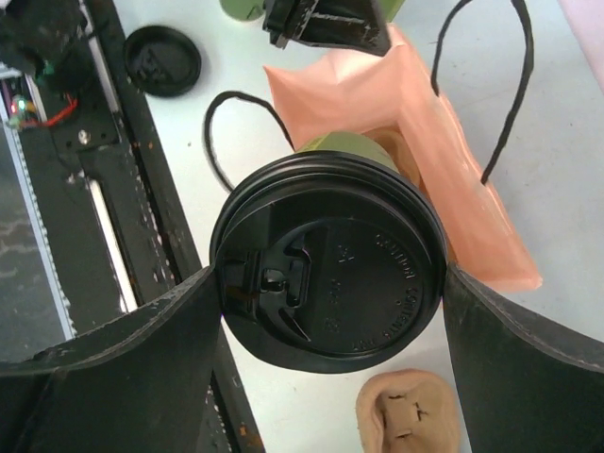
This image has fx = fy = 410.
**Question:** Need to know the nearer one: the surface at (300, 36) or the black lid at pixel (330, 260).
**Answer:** the black lid at pixel (330, 260)

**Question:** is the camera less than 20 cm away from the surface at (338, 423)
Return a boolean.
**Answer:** false

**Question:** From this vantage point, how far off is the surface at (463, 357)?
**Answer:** roughly 11.2 cm

